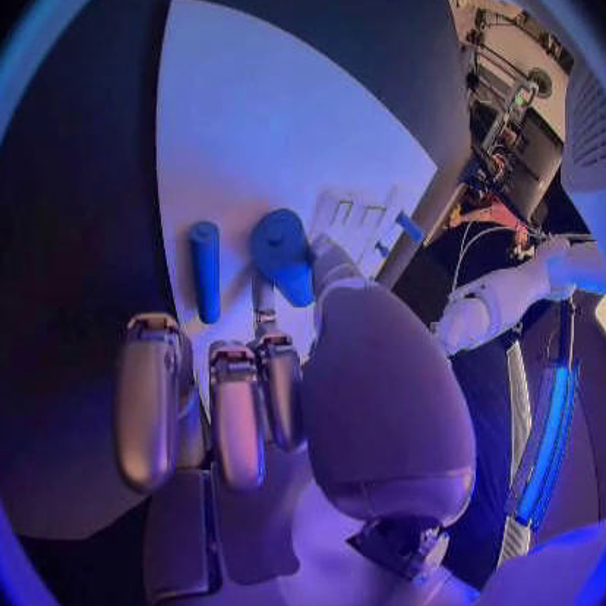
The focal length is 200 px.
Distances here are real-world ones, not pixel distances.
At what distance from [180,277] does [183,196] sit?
3.8 cm

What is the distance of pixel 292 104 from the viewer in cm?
8.3

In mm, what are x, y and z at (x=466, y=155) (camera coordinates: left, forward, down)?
(-433, 367, -330)

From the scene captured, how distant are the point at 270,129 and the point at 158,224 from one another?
65 millimetres

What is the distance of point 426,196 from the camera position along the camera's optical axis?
32.7 cm

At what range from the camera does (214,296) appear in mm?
104

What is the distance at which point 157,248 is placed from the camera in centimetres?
8.2

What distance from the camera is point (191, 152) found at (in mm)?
68

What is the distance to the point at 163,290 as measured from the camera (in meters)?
0.097

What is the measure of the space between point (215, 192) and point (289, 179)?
46 mm

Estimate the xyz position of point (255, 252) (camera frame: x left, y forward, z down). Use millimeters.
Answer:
(29, 118, -25)

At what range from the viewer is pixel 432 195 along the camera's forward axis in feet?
1.149

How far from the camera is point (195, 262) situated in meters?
0.088

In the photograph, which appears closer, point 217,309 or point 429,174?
point 217,309

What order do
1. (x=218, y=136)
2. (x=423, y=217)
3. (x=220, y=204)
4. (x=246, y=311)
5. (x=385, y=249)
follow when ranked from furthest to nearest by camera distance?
1. (x=423, y=217)
2. (x=385, y=249)
3. (x=246, y=311)
4. (x=220, y=204)
5. (x=218, y=136)

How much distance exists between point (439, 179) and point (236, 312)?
439mm

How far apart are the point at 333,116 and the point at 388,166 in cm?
10.2

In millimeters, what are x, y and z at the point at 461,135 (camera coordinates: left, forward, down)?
(-314, 266, -281)

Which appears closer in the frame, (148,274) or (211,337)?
(148,274)

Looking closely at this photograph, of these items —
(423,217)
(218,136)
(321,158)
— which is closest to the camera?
(218,136)

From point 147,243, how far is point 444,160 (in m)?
0.435

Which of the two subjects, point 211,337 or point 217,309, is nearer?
point 217,309

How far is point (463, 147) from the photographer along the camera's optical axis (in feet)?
1.020
